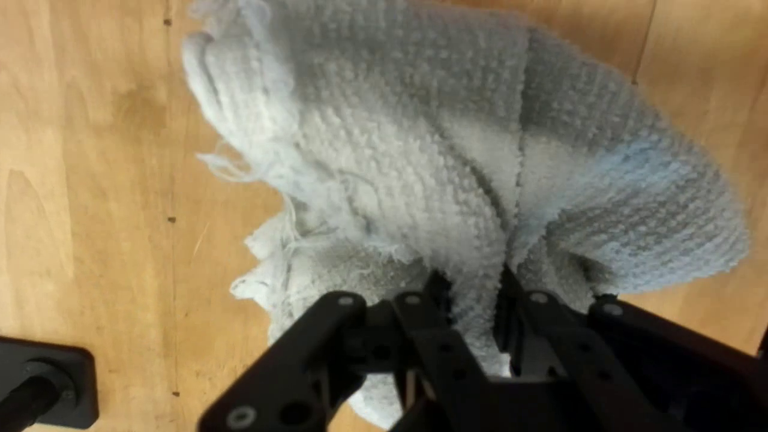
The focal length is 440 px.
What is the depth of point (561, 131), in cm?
15.4
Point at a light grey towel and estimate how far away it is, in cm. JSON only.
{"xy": [465, 152], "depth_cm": 14.8}
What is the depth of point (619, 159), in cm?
15.2
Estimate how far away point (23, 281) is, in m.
0.349
